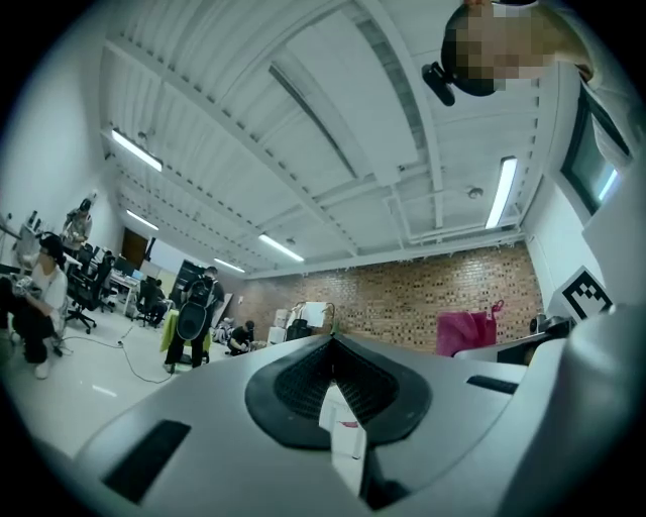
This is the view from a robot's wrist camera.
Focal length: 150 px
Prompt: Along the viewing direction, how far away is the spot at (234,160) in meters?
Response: 1.74 m

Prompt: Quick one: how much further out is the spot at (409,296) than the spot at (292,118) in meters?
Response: 1.19 m

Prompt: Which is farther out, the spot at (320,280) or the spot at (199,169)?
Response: the spot at (320,280)

